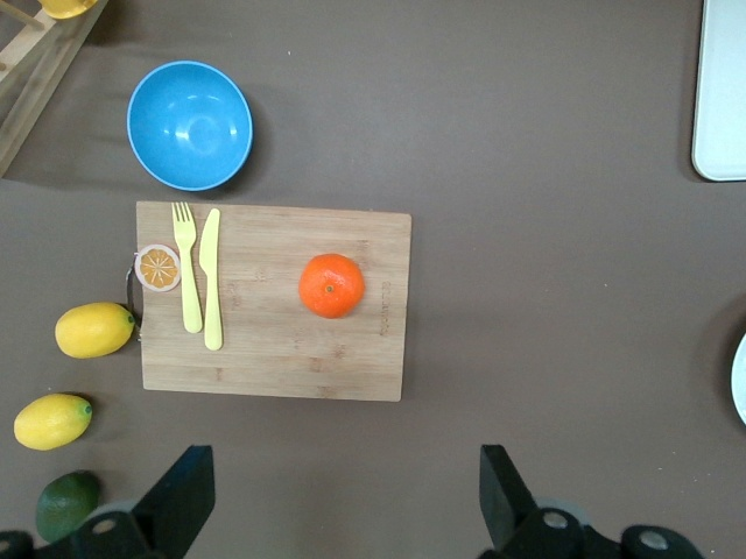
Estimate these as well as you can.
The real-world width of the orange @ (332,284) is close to 2.9 inches.
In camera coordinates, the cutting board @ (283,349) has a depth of 22.3 inches.
